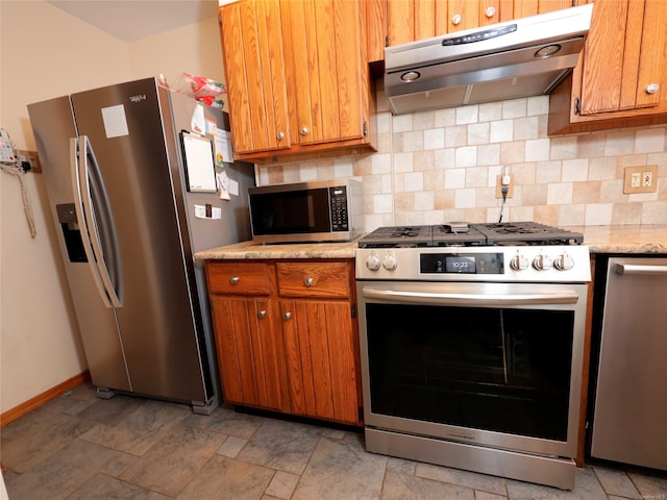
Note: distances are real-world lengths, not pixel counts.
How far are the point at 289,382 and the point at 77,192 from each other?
1.44m

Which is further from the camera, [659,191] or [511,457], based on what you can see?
[659,191]

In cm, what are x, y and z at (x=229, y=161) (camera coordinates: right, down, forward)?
(-64, -54, 187)

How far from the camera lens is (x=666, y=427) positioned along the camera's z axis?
1080 millimetres

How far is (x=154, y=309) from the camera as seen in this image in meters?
1.67

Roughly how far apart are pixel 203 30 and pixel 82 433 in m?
2.68

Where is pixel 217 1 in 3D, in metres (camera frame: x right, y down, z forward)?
(-0.78, -1.67, 2.05)

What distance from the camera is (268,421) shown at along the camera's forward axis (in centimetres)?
165

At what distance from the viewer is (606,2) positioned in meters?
1.21

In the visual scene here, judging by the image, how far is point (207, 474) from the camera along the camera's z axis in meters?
1.33

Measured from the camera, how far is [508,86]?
1433mm

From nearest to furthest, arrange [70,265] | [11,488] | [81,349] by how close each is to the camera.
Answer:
[11,488]
[70,265]
[81,349]

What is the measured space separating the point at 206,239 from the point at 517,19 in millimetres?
1723

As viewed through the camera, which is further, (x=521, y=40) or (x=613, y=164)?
(x=613, y=164)

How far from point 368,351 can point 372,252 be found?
1.43 feet

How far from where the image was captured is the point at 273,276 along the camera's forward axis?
4.73ft

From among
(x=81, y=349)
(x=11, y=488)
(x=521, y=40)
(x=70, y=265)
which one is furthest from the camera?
(x=81, y=349)

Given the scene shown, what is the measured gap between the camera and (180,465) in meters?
1.40

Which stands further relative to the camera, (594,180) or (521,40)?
(594,180)

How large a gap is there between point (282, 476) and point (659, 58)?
2.28 m

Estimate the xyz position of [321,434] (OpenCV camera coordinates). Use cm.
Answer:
(-6, 92, 152)

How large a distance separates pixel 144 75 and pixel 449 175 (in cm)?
251

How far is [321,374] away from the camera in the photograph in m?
1.43
